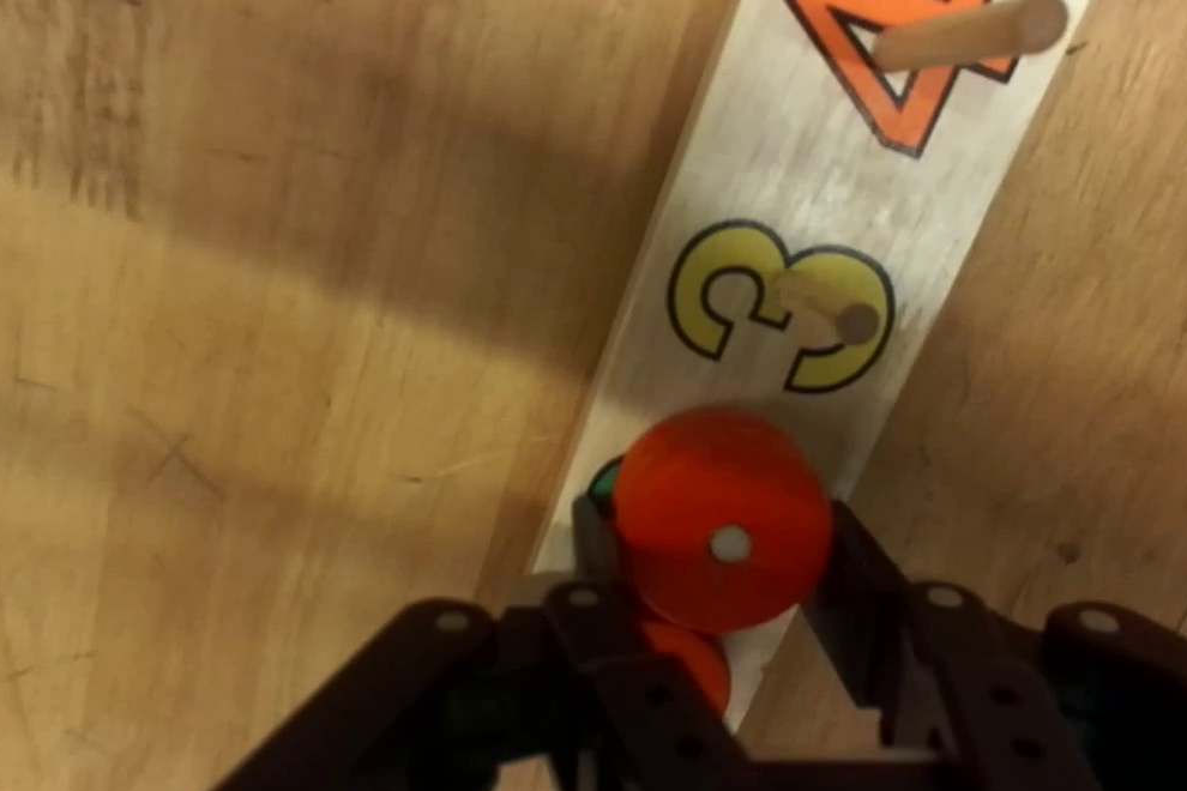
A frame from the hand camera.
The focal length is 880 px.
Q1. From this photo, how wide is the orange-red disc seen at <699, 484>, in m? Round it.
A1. About 0.03 meters.

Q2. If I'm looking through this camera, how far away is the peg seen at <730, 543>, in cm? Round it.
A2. Roughly 15 centimeters from the viewpoint.

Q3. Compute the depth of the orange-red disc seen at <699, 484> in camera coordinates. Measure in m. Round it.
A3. The depth is 0.14 meters.

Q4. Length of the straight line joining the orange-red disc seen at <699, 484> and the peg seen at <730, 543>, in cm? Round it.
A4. My estimate is 1 centimeter.

